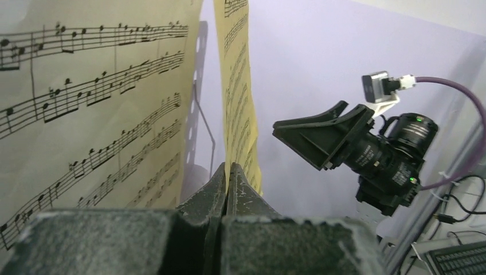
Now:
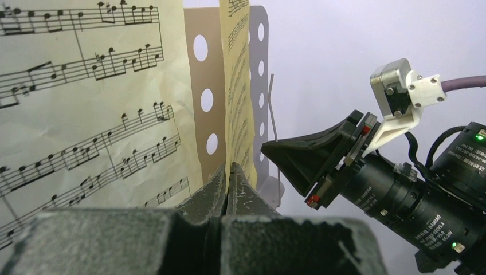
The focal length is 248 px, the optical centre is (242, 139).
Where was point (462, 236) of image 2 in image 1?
moved
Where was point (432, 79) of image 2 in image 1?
moved
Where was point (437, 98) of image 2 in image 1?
moved
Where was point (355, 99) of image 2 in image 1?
[285, 109]
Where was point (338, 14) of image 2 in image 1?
[277, 37]
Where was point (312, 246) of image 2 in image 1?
on the gripper
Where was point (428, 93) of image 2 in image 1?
moved
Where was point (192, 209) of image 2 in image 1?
on the gripper
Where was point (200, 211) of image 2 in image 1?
on the gripper
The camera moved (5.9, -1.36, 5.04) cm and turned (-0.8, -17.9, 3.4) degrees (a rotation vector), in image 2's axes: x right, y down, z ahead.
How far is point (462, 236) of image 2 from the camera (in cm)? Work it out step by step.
Match in image 1: it moved, so can't triangulate
Depth by eye ≈ 20.1 cm
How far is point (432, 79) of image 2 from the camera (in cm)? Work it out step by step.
Match in image 1: it moved, so can't triangulate
Depth by eye ≈ 17.5 cm
